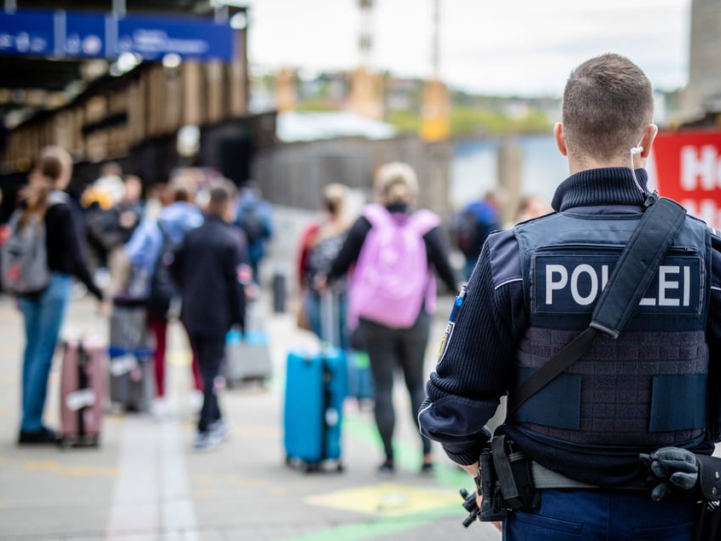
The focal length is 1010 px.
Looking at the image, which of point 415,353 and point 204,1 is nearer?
point 415,353

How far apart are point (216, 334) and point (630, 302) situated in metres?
5.28

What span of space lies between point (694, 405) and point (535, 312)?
459 mm

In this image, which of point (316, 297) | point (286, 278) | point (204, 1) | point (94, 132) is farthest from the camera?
point (94, 132)

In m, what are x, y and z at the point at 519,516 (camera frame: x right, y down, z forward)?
(0.39, 0.60, 2.46)

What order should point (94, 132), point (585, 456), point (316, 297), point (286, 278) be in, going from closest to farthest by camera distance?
point (585, 456), point (316, 297), point (286, 278), point (94, 132)

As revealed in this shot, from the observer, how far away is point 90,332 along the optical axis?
7.47 meters

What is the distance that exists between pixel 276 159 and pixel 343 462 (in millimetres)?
16567

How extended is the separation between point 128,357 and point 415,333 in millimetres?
3139

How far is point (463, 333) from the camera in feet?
8.11

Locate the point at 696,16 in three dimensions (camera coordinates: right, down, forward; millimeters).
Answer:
(2012, -1519, 6050)

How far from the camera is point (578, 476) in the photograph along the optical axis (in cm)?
237

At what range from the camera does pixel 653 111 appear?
8.11 feet

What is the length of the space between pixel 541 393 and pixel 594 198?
0.49 m

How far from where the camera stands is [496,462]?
2480mm

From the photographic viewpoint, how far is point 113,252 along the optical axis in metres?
13.6

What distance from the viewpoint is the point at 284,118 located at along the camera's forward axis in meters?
24.1

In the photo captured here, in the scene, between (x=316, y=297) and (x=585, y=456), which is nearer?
(x=585, y=456)

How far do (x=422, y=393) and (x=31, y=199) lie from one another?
3.17 m

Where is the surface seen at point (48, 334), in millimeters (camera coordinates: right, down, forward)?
(-2207, 455, 7129)

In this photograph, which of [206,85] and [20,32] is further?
[206,85]

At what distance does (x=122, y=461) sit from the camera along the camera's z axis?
690 cm

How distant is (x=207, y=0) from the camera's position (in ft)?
75.4
